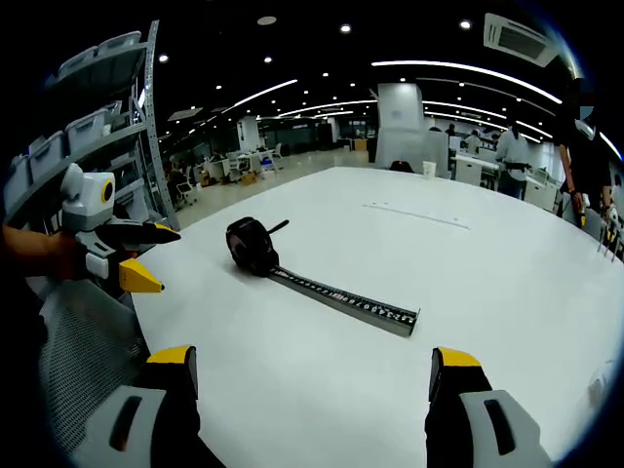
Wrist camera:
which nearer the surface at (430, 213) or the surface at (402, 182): surface at (430, 213)
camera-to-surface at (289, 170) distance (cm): 460.5
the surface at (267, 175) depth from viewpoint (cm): 462.6
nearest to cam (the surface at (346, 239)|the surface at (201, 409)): surface at (201, 409)
